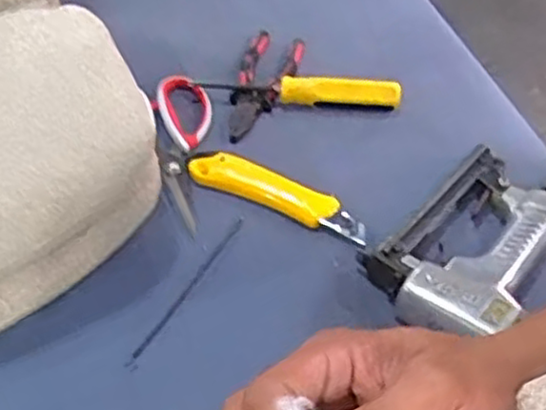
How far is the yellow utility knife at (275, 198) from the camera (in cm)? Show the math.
Edges: (188, 158), (365, 227)
Real size across the line of sight ≈ 16.2 cm
Apparent size = √((365 - 188)² + (227 - 158)²) = 190 px
Focal length ≈ 720 px
Depth = focal length × real size / apparent size = 720 × 16.2 / 190 = 61.4 cm
